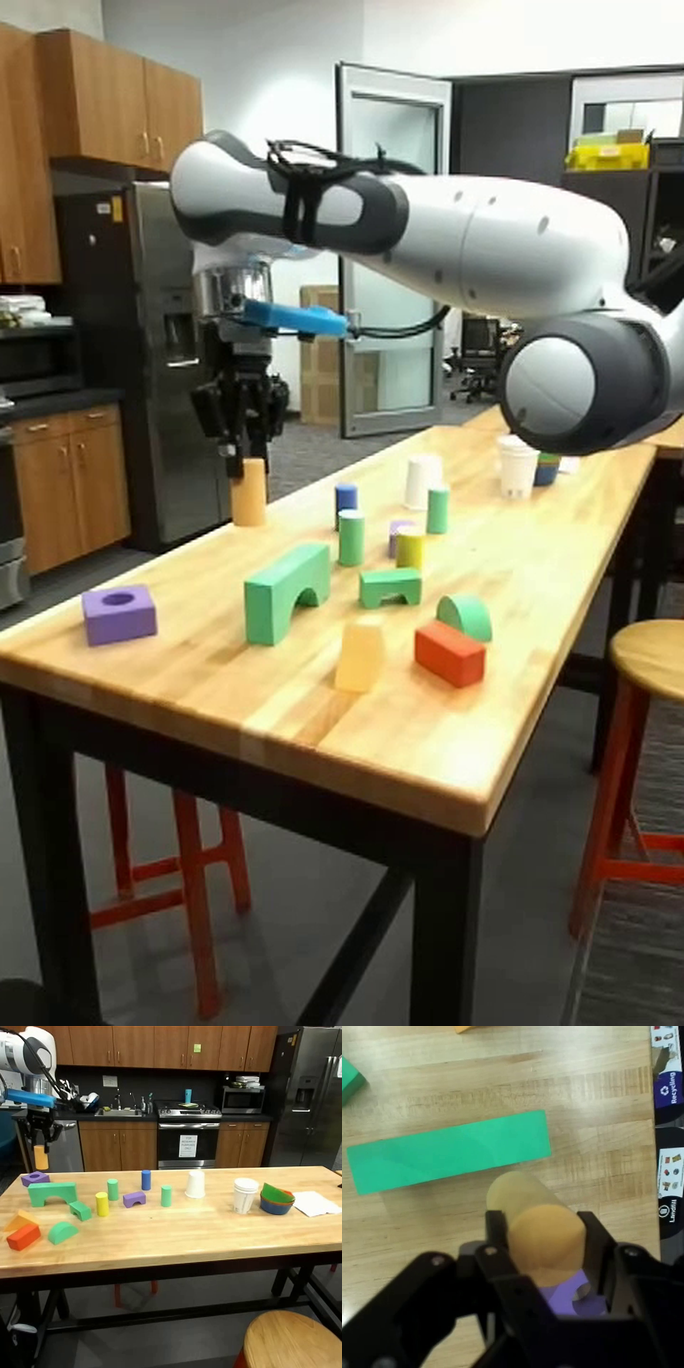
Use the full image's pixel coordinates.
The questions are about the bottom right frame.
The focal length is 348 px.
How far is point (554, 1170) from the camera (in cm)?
35.4
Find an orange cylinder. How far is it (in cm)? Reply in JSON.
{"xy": [547, 1244], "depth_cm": 14.5}
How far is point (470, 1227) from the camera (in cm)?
35.0
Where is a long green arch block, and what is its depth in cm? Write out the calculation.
Pixel: (450, 1152)
Endpoints: (351, 1171), (548, 1132)
Apparent size = √((548 − 351)² + (1171 − 1132)²) = 201 px
Real size ≈ 15.1 cm
Depth = focal length × real size ÷ apparent size = 348 × 15.1 ÷ 201 = 26.1 cm
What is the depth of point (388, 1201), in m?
0.336
